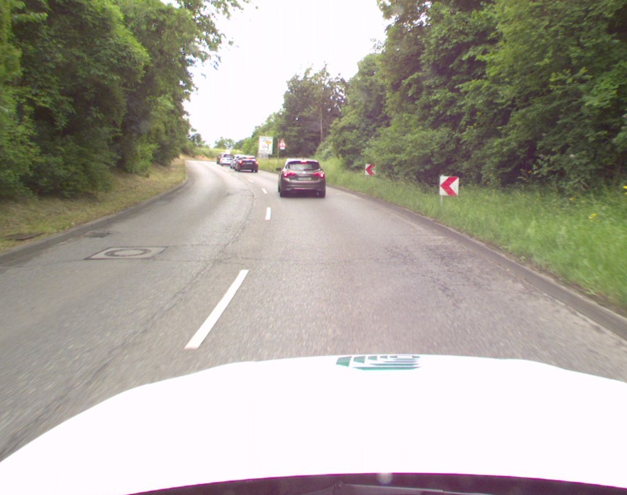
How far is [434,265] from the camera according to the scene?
752 centimetres

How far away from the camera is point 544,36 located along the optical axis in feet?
30.7

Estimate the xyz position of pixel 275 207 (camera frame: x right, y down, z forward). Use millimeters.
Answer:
(-1107, -1249, 16231)

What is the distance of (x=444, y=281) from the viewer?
6.51 metres

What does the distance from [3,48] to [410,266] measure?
7237 millimetres

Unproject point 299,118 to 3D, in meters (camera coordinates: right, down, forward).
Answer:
(-1.72, -17.18, 68.60)

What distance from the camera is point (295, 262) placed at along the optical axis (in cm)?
792

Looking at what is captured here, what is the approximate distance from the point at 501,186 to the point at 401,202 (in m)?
2.94

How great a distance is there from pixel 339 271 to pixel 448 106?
11931 mm

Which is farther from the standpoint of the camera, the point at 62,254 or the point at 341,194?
the point at 341,194

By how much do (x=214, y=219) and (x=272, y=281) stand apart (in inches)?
288

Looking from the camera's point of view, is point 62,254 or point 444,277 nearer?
point 444,277

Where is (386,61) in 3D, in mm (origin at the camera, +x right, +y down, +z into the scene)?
(3184, -7957, 21311)

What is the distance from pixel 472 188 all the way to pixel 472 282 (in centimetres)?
991

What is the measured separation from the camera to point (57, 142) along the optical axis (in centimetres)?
1412

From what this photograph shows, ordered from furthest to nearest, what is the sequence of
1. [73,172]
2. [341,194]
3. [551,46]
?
[341,194]
[73,172]
[551,46]

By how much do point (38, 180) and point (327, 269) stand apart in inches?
400

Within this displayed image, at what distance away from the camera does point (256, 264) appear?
7.87m

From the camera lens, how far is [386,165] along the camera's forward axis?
2057 cm

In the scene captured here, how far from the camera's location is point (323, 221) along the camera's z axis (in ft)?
42.0

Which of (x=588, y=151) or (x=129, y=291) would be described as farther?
(x=588, y=151)

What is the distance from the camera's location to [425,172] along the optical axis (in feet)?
59.7

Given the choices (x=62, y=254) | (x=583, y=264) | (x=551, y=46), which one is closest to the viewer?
(x=583, y=264)
